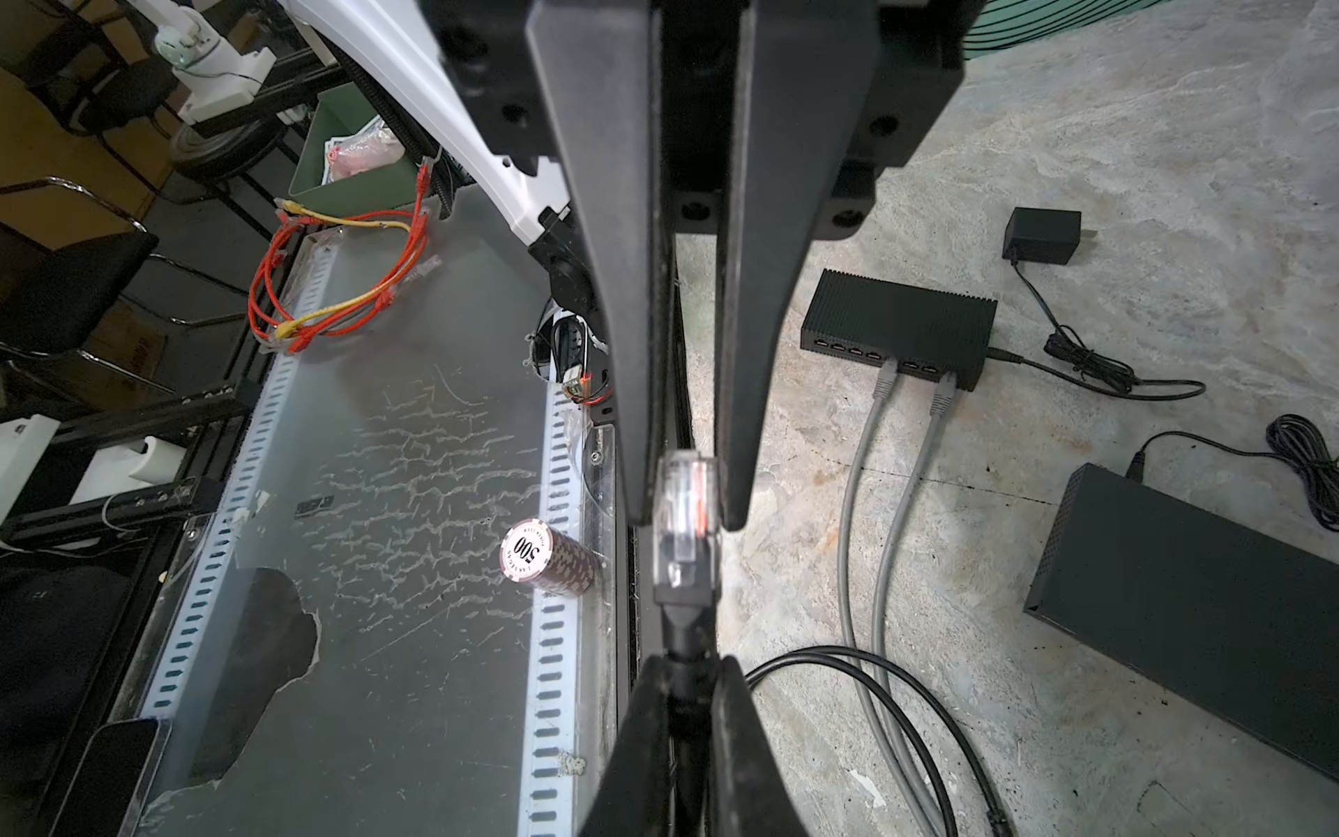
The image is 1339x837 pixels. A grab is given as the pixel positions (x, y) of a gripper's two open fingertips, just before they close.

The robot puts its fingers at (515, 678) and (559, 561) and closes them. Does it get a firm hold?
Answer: No

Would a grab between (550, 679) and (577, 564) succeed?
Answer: No

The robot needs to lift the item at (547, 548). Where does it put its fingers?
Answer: [[529, 603], [567, 518]]

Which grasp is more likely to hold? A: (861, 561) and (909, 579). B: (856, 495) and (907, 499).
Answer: A

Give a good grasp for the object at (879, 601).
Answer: [[863, 560], [907, 575]]

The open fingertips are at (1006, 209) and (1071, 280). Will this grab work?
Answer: Yes

